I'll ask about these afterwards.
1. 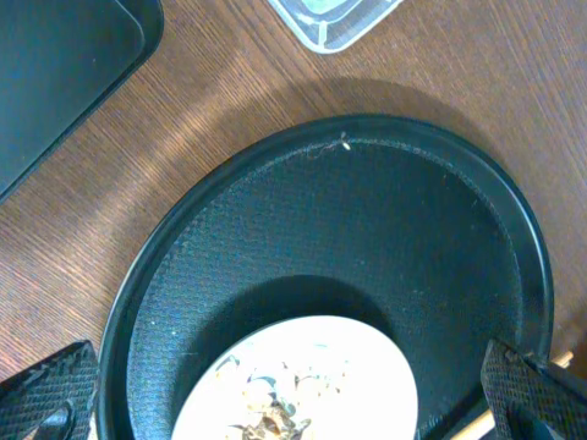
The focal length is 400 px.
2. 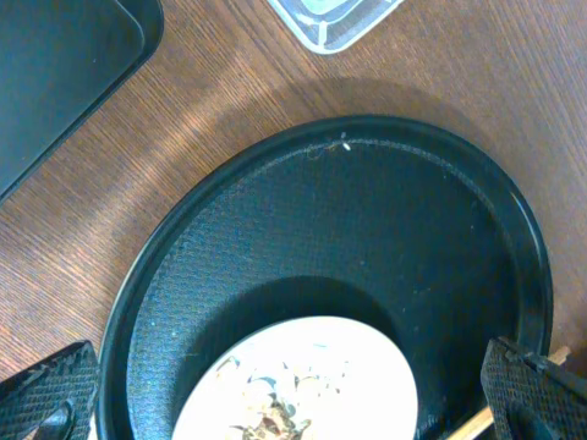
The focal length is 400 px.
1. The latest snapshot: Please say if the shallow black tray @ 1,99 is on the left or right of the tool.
Looks like left.
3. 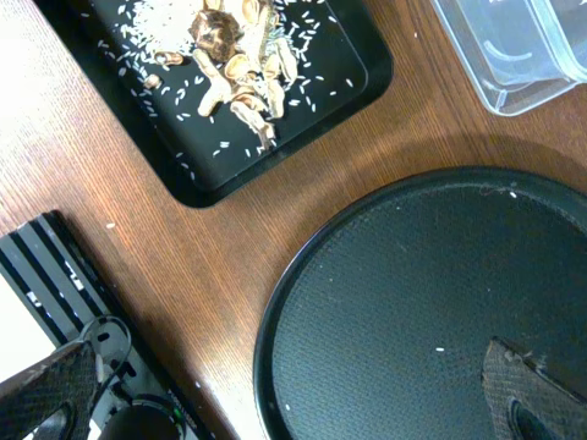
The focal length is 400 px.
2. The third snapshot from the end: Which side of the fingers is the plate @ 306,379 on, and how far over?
0.3 inches to the right, roughly.
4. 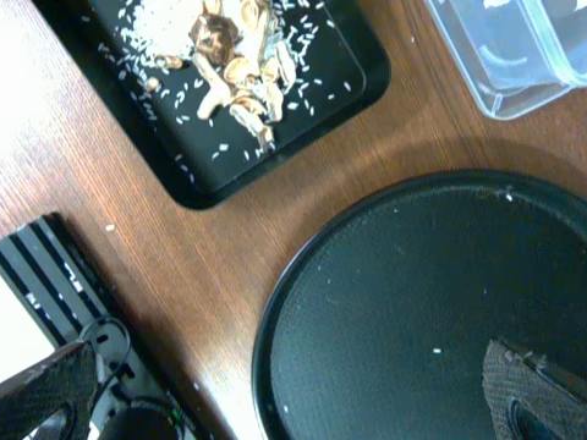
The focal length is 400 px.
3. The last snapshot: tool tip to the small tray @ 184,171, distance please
roughly 10.3 inches
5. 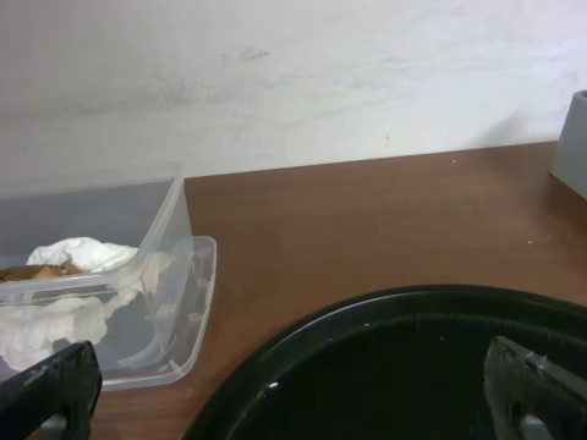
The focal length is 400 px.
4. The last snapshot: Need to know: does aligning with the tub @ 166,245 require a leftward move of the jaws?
yep
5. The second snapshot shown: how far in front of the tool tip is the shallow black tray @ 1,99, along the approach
5.7 inches.
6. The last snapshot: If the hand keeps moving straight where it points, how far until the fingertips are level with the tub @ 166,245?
The tub @ 166,245: 8.0 inches.
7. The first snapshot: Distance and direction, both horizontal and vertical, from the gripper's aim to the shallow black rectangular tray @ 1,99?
You'd go 6.1 inches to the left and 1.5 inches up.
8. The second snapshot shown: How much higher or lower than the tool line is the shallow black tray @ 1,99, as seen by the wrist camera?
Looks like 1.5 inches up.
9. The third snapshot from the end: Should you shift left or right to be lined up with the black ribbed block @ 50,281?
Pretty sure it's left.
